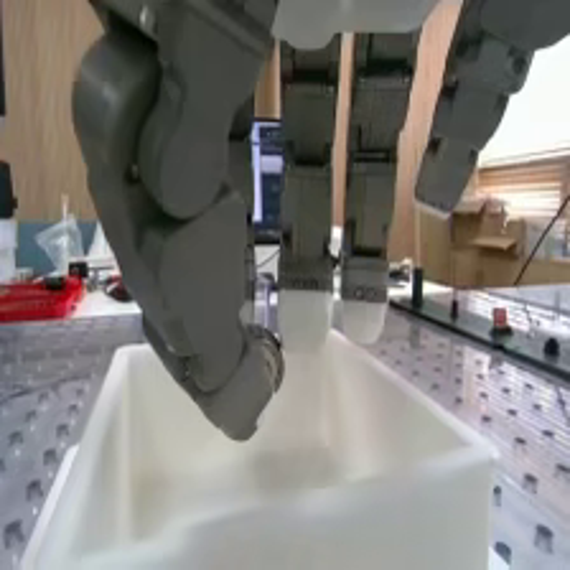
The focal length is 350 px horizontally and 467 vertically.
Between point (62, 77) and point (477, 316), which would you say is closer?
point (477, 316)

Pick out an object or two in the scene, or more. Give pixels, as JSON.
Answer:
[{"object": "white container", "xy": [438, 489]}, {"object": "bearing", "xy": [271, 357]}]

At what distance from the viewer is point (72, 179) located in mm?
2312

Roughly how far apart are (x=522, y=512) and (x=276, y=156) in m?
1.08

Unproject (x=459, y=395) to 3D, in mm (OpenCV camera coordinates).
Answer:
(132, 65, 268)

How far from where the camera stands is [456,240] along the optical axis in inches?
132.18

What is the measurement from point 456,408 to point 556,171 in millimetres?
3273

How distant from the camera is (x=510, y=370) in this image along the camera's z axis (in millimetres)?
313

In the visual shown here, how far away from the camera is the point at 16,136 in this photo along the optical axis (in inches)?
86.11

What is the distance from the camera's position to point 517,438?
21.7cm

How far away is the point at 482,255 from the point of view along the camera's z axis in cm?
307.9

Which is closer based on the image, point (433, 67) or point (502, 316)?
point (502, 316)

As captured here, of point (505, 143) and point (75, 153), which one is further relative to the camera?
point (505, 143)

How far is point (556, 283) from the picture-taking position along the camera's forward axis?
2.51 m

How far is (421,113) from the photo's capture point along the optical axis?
10.259 ft

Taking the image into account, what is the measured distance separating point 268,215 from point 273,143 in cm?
18.1

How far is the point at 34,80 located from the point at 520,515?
9.358 feet

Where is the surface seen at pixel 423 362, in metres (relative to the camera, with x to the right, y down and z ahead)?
(0.127, 0.056, 0.327)
